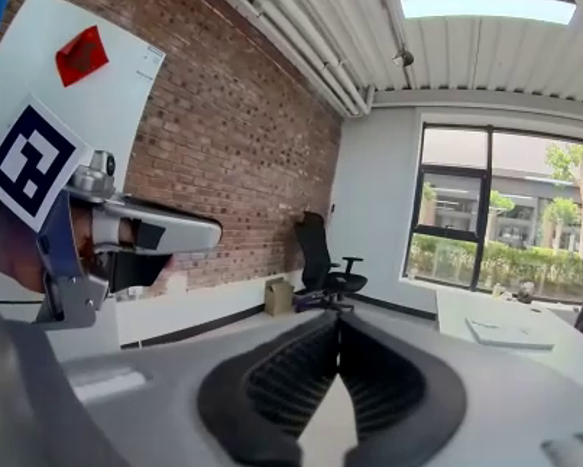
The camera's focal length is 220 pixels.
The camera sees the surface at (381, 245) at a depth of 2.69 m.
Of the surface at (402, 181) and the surface at (324, 16), nearest the camera position is the surface at (324, 16).
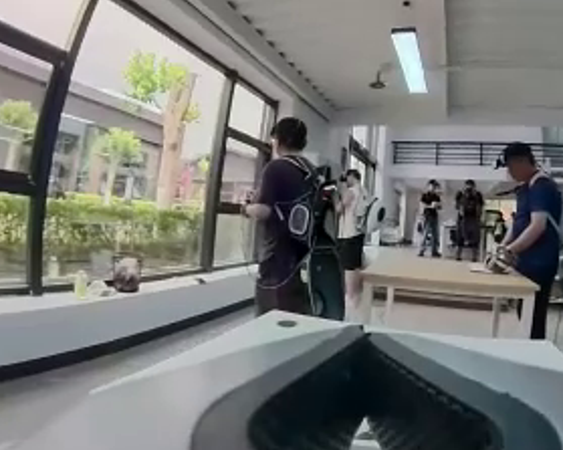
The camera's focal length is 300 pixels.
The camera sees the surface at (273, 198) at a depth of 1.58 m.
Of the surface at (315, 116) and the surface at (120, 93), nearest the camera position is the surface at (120, 93).
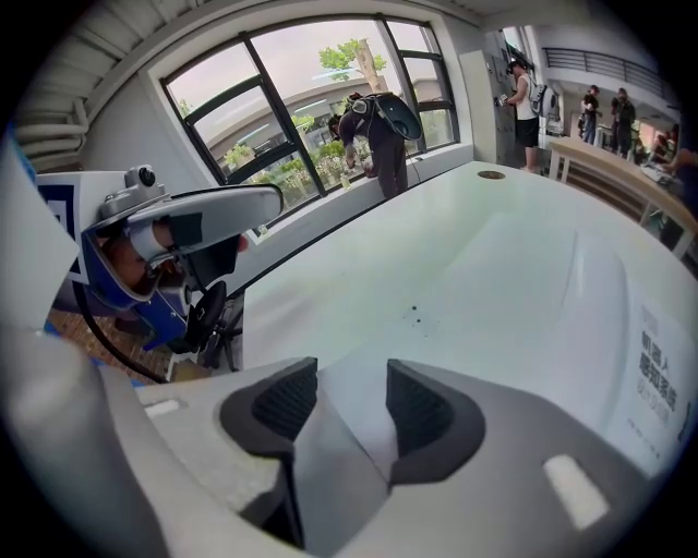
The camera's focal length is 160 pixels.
The camera sees the surface at (267, 323) at a depth of 0.19 m.
Of the surface at (241, 312) and the surface at (476, 290), nearest the camera position is the surface at (476, 290).
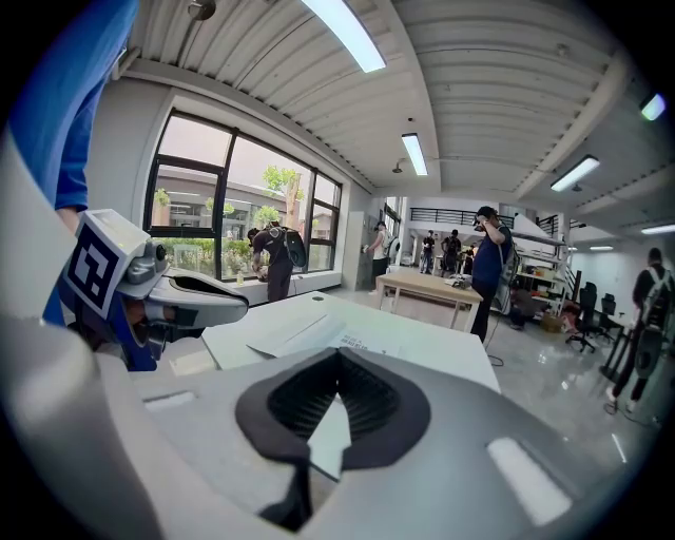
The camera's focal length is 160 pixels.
The camera sees the surface at (212, 209) at a depth of 1.69 m.
Of the surface at (280, 176) and the surface at (408, 191), nearest the camera position is the surface at (280, 176).
